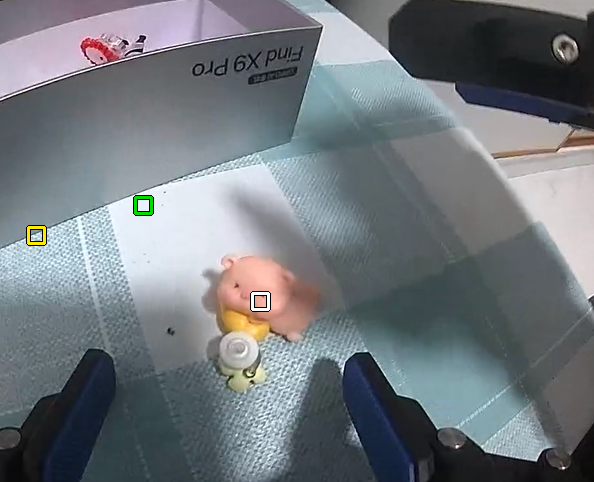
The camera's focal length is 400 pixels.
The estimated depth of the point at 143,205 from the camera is 5.8 inches.
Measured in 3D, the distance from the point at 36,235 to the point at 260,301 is 3.5 inches.
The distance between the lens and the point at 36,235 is 5.0 inches.
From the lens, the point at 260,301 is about 4.6 inches away.
